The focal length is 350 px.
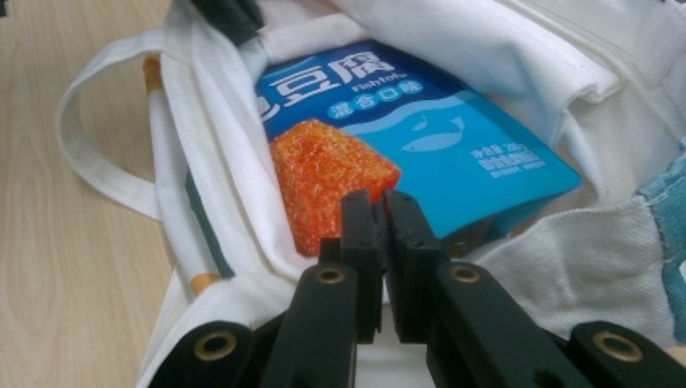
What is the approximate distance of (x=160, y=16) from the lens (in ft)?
1.28

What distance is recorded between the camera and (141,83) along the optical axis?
0.33 metres

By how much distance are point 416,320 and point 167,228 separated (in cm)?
17.4

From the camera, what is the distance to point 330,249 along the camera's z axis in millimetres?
85

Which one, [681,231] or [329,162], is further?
[329,162]

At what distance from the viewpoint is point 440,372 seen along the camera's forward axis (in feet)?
0.21

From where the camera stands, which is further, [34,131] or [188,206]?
[34,131]

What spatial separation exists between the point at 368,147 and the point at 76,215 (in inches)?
8.63

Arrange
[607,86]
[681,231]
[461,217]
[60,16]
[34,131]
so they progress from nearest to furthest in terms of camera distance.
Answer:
1. [681,231]
2. [461,217]
3. [607,86]
4. [34,131]
5. [60,16]

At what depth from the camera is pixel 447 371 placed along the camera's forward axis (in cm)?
6.1

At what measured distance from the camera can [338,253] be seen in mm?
82

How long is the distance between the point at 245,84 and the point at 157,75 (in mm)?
77

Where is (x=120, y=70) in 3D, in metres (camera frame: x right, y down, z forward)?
(-0.218, -0.121, 0.342)

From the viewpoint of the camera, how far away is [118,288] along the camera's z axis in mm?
221

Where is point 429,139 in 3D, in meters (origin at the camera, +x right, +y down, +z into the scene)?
(0.044, -0.027, 0.176)

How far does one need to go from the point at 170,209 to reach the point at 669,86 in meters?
0.26

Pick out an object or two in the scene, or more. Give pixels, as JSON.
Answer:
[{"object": "white hem", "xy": [267, 283]}]

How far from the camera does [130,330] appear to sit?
20.7 centimetres
